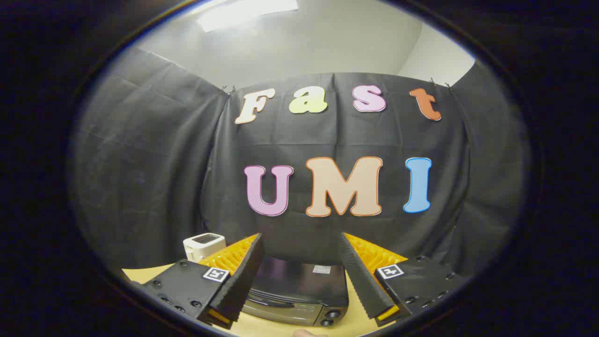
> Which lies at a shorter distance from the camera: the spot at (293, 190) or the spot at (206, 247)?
the spot at (206, 247)
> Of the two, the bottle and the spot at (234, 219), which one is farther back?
I'd need a view that shows the bottle, and this one doesn't.
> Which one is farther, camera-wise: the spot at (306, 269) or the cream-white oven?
I'd need a view that shows the cream-white oven, and this one doesn't.
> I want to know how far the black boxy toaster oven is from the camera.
about 38.0 cm
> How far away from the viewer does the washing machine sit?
I can't see the washing machine here.
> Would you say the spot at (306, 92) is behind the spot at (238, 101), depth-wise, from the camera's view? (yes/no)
no
